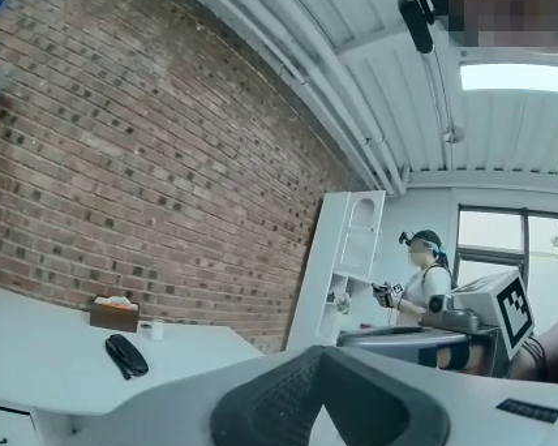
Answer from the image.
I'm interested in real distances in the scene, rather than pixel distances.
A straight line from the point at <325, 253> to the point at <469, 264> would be 7 feet long.
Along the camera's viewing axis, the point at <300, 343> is 4 feet out.
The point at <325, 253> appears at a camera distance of 5 feet.
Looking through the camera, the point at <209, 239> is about 4 feet away.
